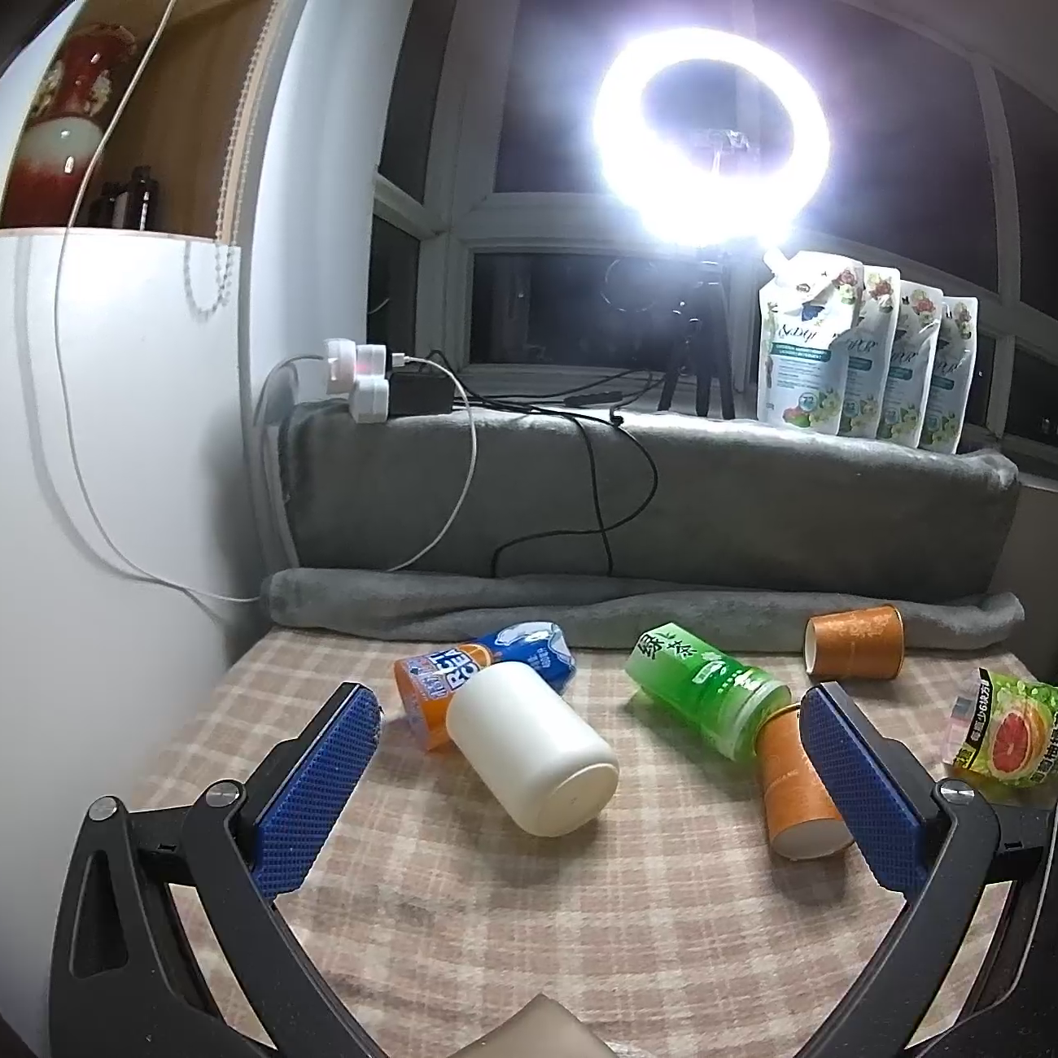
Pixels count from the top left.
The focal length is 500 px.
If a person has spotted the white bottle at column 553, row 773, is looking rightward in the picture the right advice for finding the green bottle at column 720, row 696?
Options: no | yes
yes
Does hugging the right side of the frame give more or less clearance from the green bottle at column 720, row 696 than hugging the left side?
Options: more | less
less
